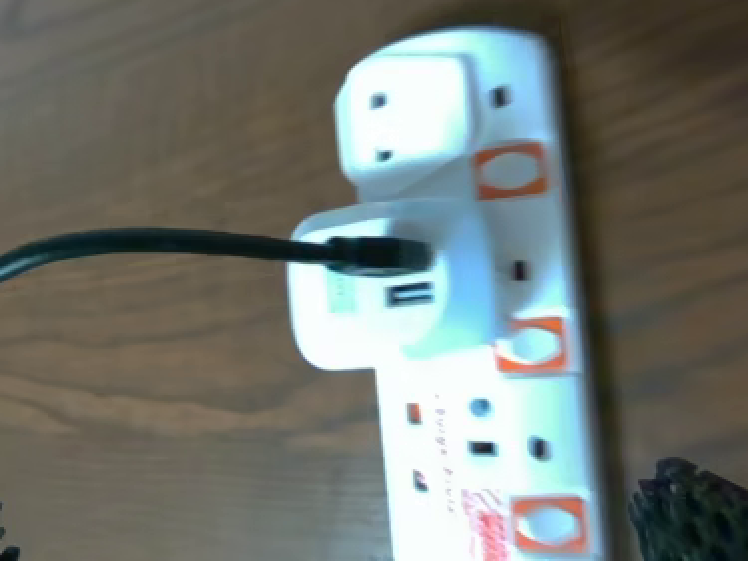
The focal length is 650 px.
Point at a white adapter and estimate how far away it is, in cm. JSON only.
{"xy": [465, 332], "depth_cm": 17.9}
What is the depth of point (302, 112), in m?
0.270
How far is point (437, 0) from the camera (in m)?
0.236
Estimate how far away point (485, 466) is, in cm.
20.2
